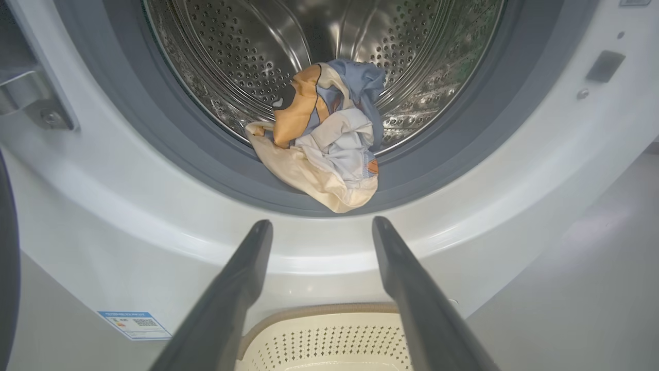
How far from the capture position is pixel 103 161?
0.641ft

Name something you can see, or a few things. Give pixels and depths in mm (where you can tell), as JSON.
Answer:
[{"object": "clothes", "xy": [324, 150], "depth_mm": 259}, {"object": "washing machine door", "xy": [6, 268]}, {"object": "grey rubber ring", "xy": [175, 150]}]

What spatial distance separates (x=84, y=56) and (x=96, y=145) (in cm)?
6.8

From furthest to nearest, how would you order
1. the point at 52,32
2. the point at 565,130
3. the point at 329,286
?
the point at 329,286, the point at 565,130, the point at 52,32

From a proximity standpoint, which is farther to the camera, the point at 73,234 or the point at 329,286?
the point at 329,286

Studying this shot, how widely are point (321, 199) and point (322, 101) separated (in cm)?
11.8

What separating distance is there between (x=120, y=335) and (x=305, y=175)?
420mm

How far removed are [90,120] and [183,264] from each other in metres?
0.171

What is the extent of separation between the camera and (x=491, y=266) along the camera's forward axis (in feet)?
1.112

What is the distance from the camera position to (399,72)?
522mm

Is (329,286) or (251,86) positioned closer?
(329,286)

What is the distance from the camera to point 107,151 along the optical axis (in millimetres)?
190

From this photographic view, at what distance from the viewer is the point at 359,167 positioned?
24.5 cm

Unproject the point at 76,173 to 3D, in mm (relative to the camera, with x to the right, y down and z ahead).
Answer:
(-202, -20, 195)

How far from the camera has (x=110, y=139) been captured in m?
0.185

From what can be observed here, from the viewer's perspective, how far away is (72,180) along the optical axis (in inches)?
7.71

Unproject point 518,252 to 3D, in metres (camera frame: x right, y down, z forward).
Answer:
(0.240, 0.068, 0.317)

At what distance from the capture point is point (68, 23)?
0.132 metres
